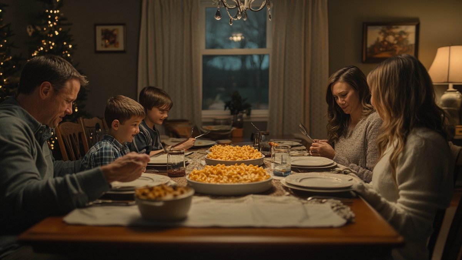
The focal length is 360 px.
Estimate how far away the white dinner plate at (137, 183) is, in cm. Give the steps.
Opposite edges: (111, 189), (169, 177)
Physical size ≈ 21.2 cm
Size in the image = √((169 - 111)² + (189 - 177)²) = 59 px
Depth = focal length · physical size / size in the image = 360 · 21.2 / 59 = 129.4 cm
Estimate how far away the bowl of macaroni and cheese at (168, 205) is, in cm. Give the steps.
Opposite edges: (135, 200), (192, 200)
Physical size ≈ 14.5 cm
Size in the image = 192 - 135 = 57 px
Depth = focal length · physical size / size in the image = 360 · 14.5 / 57 = 91.6 cm
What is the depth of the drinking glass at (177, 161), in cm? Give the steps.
Opposite edges: (176, 149), (176, 177)
Physical size ≈ 11.9 cm
Size in the image = 177 - 149 = 28 px
Depth = focal length · physical size / size in the image = 360 · 11.9 / 28 = 153.0 cm
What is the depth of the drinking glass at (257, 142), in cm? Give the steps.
Opposite edges: (257, 131), (256, 148)
Physical size ≈ 11.3 cm
Size in the image = √((257 - 256)² + (148 - 131)²) = 17 px
Depth = focal length · physical size / size in the image = 360 · 11.3 / 17 = 239.3 cm
